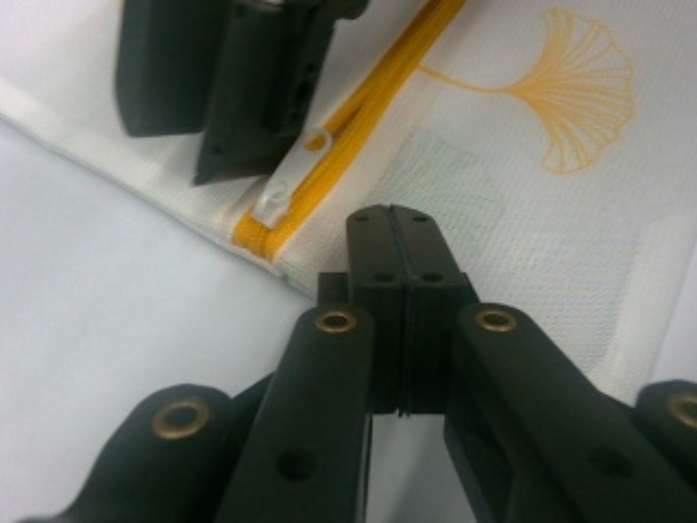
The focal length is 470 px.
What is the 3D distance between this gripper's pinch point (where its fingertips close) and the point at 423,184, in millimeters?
29

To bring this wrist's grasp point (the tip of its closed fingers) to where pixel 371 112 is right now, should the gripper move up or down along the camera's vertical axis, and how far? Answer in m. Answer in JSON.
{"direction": "up", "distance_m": 0.044}

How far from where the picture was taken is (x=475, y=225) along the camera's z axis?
12.0 centimetres

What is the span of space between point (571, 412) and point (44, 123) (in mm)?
161

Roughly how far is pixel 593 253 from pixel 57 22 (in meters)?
0.189

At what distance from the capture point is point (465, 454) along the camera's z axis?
7.3 centimetres

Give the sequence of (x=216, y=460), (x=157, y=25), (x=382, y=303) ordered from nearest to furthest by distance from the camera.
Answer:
1. (x=216, y=460)
2. (x=382, y=303)
3. (x=157, y=25)

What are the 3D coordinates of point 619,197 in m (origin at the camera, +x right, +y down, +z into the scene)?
(0.070, -0.017, 0.121)

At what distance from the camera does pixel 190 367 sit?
0.109 metres

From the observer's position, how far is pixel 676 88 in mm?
137

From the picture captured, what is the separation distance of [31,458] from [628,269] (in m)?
0.142

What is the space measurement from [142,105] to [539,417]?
0.354 feet

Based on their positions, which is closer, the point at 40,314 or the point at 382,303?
the point at 382,303

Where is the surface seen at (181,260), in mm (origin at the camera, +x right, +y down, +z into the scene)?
(-43, 0, 122)

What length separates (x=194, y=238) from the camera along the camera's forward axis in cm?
12.6

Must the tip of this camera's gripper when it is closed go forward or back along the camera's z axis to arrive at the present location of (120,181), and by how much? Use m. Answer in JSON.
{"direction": "forward", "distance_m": 0.022}

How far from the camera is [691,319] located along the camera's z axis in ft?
0.351

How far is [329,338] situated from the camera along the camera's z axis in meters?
0.068

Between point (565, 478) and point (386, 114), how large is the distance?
11.1cm

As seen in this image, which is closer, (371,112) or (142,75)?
(142,75)

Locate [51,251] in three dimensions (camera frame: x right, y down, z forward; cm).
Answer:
(-7.9, -0.3, 12.6)

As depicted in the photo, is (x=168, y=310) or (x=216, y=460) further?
(x=168, y=310)

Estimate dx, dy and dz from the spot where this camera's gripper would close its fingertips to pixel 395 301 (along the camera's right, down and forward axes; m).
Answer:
(-0.004, 0.005, -0.034)

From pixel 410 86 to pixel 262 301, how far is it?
0.078 m

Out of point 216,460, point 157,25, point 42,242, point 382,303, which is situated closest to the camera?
point 216,460

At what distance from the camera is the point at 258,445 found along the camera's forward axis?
0.168ft

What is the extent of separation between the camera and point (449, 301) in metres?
0.077
